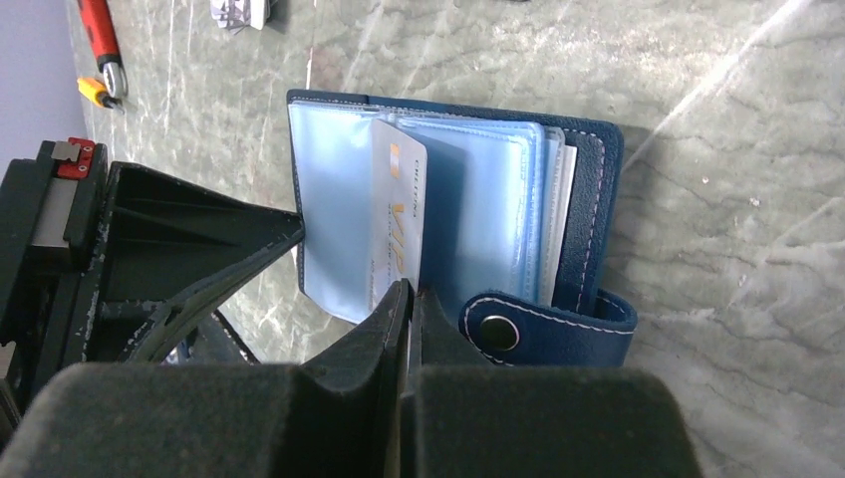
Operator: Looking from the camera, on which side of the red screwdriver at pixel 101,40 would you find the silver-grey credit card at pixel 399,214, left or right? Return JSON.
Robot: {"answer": "right"}
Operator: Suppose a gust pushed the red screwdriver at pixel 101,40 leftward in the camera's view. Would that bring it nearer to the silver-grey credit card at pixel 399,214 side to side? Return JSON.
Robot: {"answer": "no"}
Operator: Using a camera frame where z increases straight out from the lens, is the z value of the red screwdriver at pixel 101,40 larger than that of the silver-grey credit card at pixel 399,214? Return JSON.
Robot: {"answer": "yes"}
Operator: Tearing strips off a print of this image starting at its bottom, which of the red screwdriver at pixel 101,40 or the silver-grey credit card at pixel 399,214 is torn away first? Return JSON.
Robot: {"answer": "the silver-grey credit card"}
